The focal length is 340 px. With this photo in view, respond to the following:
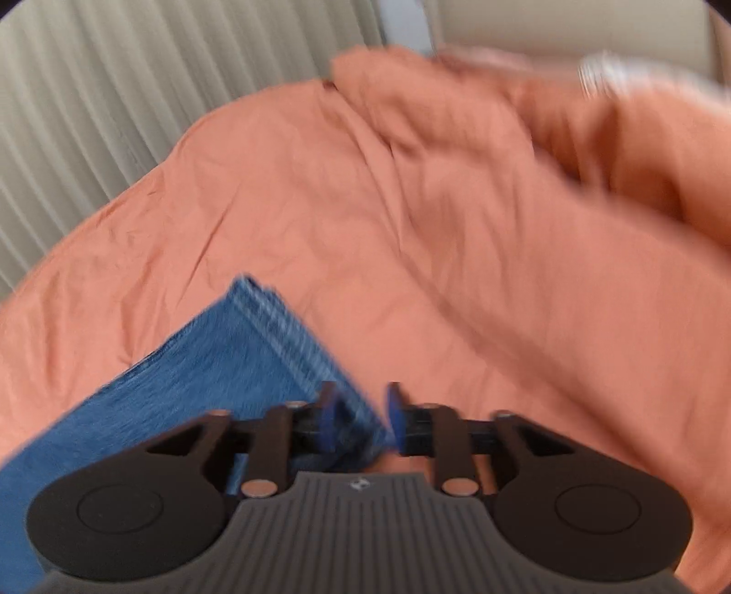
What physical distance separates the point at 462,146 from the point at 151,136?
3.777 feet

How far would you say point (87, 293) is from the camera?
1.159ft

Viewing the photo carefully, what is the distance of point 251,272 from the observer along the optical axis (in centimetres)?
27.9

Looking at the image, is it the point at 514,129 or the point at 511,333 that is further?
the point at 514,129

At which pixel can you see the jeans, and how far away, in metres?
(219, 364), 0.217 metres

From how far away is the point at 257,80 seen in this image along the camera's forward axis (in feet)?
3.418

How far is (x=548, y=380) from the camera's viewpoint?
148mm

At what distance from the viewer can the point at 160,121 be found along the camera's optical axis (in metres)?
0.883

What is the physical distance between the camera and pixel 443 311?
20.5 centimetres

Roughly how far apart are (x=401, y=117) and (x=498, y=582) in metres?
0.374

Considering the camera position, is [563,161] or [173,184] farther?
[173,184]

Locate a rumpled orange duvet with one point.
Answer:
[594,160]

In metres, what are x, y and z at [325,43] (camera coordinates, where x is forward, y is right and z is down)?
(1.082, -0.178, -1.108)

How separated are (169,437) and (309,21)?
1.518 m

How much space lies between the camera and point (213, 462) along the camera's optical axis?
0.217ft

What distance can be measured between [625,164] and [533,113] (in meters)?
0.139

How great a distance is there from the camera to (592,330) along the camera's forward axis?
0.133 metres

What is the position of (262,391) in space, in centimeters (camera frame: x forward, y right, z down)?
(18.9, -6.2, 4.6)

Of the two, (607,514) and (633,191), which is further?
(633,191)

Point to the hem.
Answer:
(293, 329)
